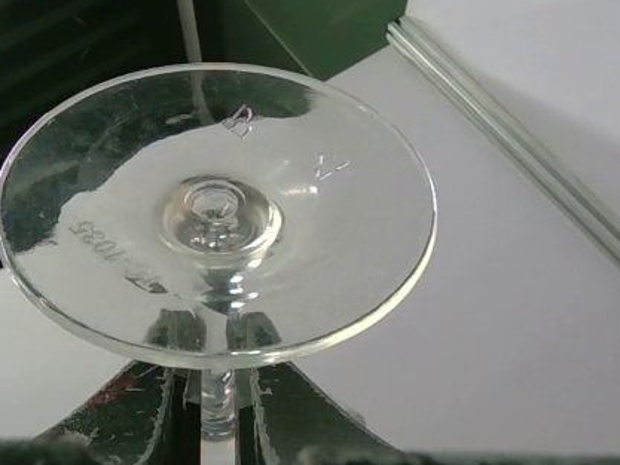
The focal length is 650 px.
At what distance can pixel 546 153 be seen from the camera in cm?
88.5

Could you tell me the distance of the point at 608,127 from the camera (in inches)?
30.75

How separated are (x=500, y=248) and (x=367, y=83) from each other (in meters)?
0.309

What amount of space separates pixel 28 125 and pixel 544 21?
191.2cm

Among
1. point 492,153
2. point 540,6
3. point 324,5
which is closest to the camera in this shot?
point 540,6

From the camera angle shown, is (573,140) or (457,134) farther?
(457,134)

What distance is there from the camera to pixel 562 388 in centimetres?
78.4

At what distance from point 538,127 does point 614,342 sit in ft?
0.937

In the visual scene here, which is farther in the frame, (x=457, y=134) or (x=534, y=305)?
(x=457, y=134)

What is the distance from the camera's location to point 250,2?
1817 mm

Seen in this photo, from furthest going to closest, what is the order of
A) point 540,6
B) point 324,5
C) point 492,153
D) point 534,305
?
point 324,5, point 492,153, point 534,305, point 540,6

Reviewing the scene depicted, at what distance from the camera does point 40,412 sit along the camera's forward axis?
0.756 metres

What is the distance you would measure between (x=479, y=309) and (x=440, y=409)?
0.135 metres

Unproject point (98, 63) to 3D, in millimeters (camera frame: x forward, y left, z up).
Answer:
(2185, 744, 597)

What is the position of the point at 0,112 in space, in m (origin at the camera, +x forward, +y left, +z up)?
(2.070, 1.050, 0.410)

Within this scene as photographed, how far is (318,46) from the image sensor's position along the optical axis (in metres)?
1.621

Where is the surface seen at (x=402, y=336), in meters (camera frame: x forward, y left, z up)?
(0.807, -0.110, -0.127)

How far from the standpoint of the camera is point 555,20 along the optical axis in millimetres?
755

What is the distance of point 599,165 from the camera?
826 millimetres

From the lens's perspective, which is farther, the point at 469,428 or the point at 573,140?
the point at 573,140

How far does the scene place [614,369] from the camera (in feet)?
2.606

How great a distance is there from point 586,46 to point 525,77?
112 millimetres

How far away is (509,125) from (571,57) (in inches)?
5.91
